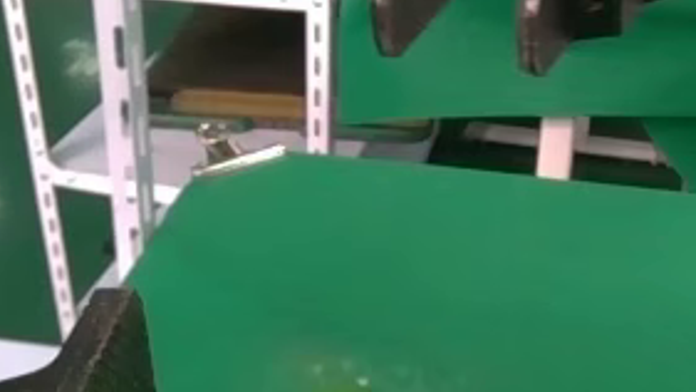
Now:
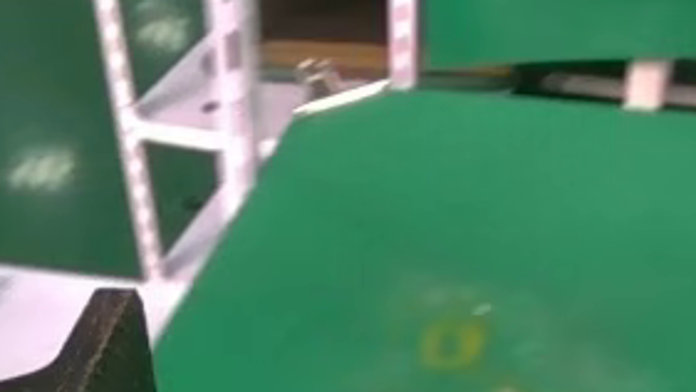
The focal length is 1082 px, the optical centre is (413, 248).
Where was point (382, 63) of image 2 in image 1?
[300, 113]
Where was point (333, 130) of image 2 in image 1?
[230, 194]
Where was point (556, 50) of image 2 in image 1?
[470, 106]
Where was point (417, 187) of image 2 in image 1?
[308, 254]
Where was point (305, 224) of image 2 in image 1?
[194, 292]
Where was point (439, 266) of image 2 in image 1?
[325, 336]
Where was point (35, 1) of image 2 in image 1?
out of view
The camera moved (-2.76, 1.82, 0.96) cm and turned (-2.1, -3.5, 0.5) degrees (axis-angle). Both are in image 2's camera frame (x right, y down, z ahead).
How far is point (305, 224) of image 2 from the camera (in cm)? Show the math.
In image 1: (194, 292)
Lens distortion: small
Without the rotation = (194, 292) rotated by (2.1, 3.5, -0.5) degrees = (262, 254)
Shift in x = 262 − 305 = -43 px
Pixels from centre = 262 − 413 = -151 px
Depth = (focal length × move right − pixels from centre × move ahead) ÷ shift = (1082 × (-2.76) − (-151) × 0.96) ÷ (-43) = (-2986.32 − (-144.96)) ÷ (-43) = -2841.36 ÷ (-43) = 66.1 cm
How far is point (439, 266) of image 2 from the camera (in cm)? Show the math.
In image 1: (325, 336)
Lens distortion: small
Without the rotation = (325, 336) rotated by (2.1, 3.5, -0.5) degrees = (392, 296)
Shift in x = 392 − 439 = -47 px
Pixels from centre = 392 − 413 = -21 px
Depth = (focal length × move right − pixels from centre × move ahead) ÷ shift = (1082 × (-2.76) − (-21) × 0.96) ÷ (-47) = (-2986.32 − (-20.16)) ÷ (-47) = -2966.16 ÷ (-47) = 63.1 cm
